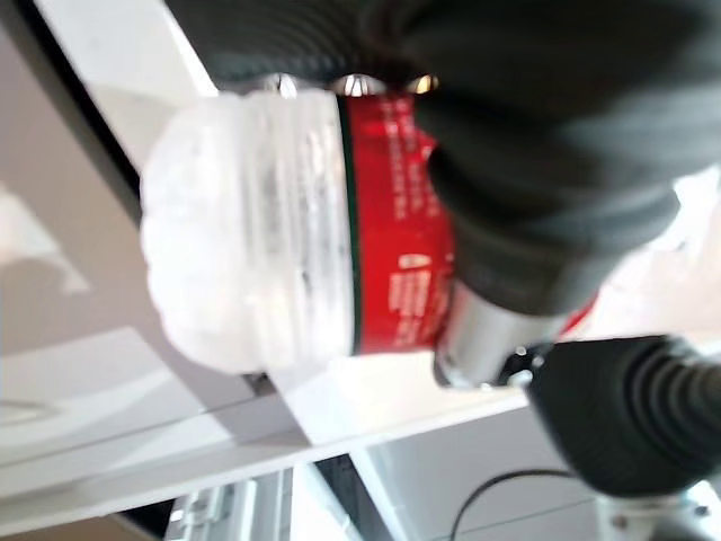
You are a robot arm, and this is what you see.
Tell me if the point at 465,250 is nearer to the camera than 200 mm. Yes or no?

Yes.

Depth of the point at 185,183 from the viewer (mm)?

About 82 mm.

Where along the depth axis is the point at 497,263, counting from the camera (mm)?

About 69 mm.

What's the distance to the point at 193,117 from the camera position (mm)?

About 84 mm.

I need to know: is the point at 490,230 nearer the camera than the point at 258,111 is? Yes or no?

Yes.

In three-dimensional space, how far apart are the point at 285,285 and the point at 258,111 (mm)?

About 43 mm.

